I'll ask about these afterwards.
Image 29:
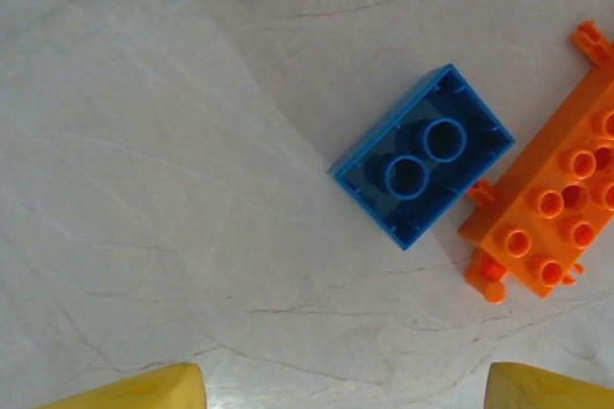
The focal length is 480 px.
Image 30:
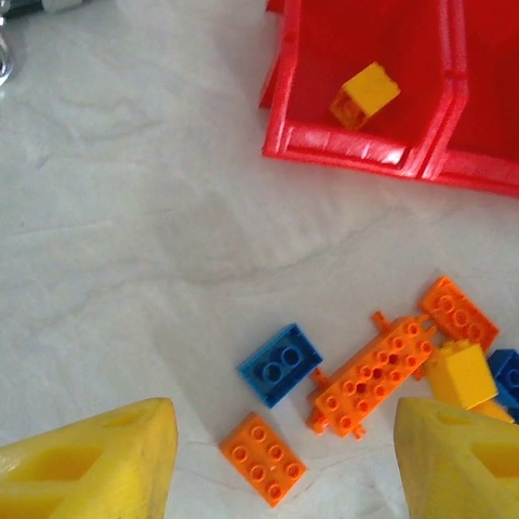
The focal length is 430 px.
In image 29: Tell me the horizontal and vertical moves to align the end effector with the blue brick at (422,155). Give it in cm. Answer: right: 2.4 cm and up: 2.2 cm
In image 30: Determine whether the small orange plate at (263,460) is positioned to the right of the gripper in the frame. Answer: no
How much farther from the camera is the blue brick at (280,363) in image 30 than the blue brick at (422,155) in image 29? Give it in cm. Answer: 13.1 cm
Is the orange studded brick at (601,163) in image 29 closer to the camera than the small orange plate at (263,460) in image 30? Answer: yes
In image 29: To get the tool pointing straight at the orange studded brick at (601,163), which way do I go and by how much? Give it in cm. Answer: right: 8.7 cm and up: 1.5 cm
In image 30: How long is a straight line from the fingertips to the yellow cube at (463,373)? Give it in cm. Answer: 24.5 cm
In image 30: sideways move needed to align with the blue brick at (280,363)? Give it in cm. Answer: left: 0.1 cm
